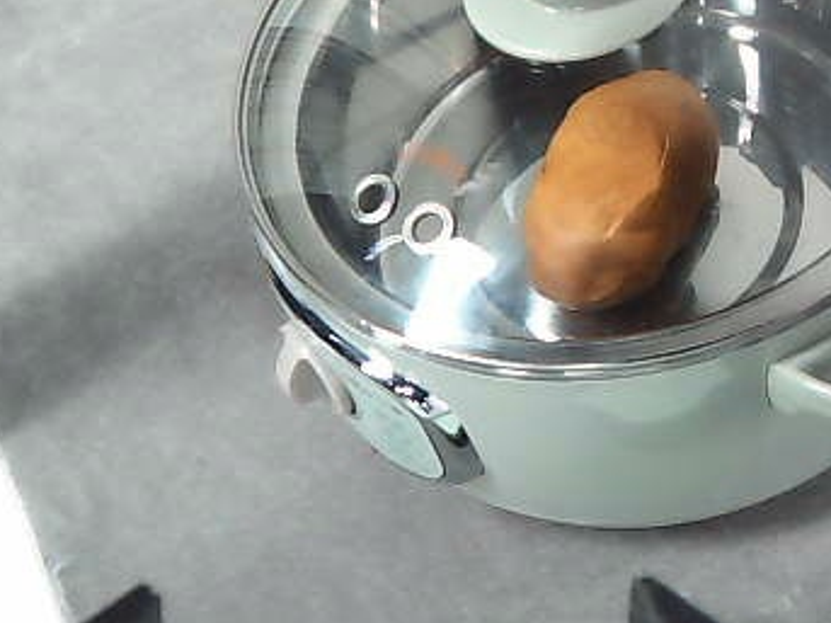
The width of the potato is 59 mm.
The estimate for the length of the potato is 90 mm.
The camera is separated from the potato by 364 mm.
